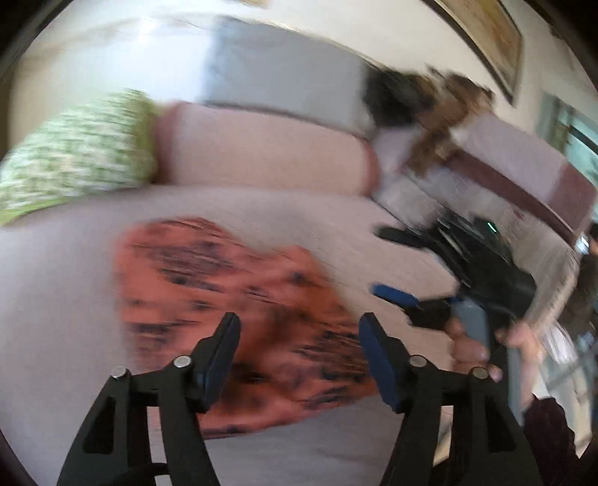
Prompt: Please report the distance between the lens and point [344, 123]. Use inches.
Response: Maybe 29.7 in.

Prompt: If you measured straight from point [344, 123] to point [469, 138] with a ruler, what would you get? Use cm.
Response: 46.7 cm or so.

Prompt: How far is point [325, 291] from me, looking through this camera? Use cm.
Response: The depth is 30.0 cm.

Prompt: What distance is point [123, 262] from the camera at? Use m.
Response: Approximately 0.255 m.

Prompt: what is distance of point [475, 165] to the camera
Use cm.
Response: I'd estimate 51.8 cm.

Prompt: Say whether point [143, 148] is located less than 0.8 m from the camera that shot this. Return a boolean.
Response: True

